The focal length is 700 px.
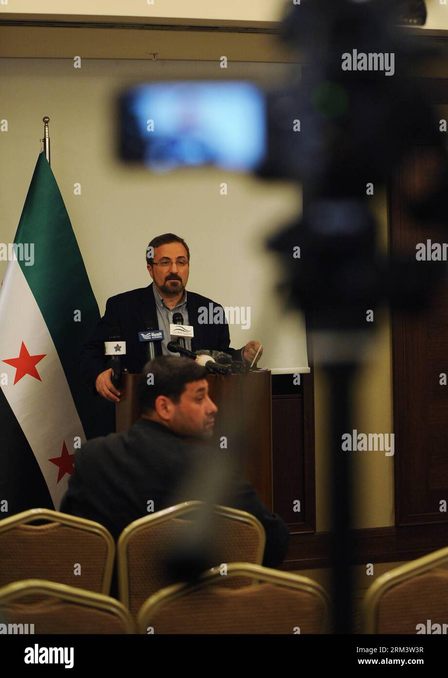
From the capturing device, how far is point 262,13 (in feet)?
12.4

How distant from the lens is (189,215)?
14.1ft

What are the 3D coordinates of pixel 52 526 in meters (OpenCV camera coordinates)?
(-0.45, 0.49, 1.86)

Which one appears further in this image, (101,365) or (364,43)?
(101,365)

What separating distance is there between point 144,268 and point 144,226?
0.25m

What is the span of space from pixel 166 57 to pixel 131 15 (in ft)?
1.70

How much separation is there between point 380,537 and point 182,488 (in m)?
2.92

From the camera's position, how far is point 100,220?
4223 mm

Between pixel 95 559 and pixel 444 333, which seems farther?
pixel 444 333

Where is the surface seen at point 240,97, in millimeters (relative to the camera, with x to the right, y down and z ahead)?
(83, -1248, 3633)

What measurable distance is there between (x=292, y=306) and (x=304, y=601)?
1.17 meters

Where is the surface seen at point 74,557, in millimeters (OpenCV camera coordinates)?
(-399, 585, 1883)

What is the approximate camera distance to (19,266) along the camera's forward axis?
3.83 metres

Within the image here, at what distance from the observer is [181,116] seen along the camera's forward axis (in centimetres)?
392

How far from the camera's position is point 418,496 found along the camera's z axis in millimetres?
4512

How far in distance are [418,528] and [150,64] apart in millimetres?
3347

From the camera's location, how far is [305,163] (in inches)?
14.8

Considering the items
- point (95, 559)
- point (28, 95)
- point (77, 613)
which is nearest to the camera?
point (77, 613)

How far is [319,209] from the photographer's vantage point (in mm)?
348

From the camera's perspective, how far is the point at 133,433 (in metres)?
2.08

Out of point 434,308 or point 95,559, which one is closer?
point 434,308

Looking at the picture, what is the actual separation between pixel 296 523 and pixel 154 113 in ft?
11.8

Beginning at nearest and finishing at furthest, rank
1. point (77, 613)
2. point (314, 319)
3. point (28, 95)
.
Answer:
point (314, 319)
point (77, 613)
point (28, 95)
